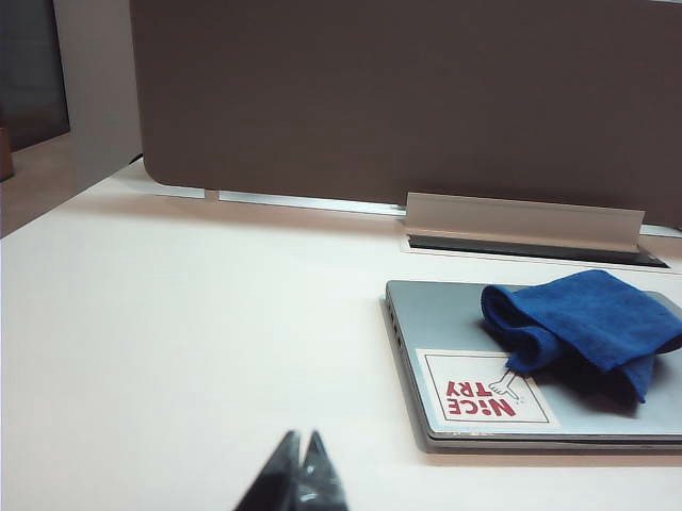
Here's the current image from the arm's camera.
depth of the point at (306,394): 38 centimetres
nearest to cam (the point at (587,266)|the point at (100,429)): the point at (100,429)
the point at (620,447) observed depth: 35 centimetres
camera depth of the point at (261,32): 68 centimetres
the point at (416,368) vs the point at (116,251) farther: the point at (116,251)
